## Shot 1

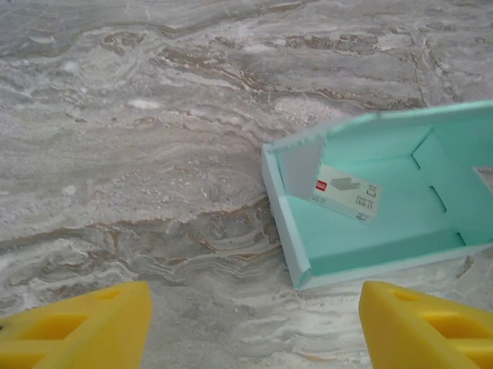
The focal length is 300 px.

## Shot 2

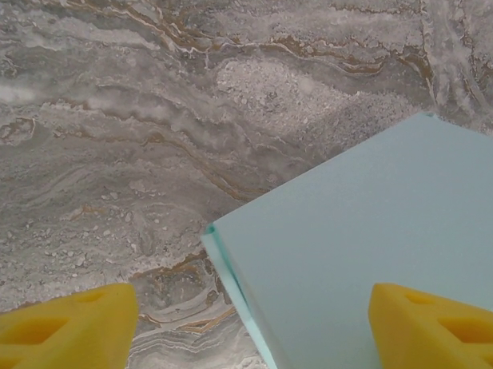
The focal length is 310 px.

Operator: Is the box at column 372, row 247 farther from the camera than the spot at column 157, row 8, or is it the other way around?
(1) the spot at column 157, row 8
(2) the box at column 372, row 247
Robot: (1)
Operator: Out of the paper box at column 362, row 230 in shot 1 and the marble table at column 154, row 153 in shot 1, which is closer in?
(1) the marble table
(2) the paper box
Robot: (2)
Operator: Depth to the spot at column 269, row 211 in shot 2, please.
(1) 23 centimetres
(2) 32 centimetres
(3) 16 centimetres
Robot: (3)
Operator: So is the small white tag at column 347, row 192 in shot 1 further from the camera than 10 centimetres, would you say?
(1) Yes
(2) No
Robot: (1)
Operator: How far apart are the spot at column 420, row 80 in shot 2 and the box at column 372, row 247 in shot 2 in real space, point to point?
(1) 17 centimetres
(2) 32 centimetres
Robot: (1)
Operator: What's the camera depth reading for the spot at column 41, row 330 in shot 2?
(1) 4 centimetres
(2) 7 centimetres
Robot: (2)
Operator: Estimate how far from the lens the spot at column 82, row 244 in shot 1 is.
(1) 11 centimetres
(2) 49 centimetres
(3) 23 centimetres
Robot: (3)
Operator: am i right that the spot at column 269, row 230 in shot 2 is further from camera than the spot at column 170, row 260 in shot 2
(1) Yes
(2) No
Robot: (2)
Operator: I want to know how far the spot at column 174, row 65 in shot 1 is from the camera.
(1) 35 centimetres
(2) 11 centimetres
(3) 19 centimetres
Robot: (1)
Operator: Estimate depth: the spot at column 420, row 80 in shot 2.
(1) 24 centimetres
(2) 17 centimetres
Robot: (1)
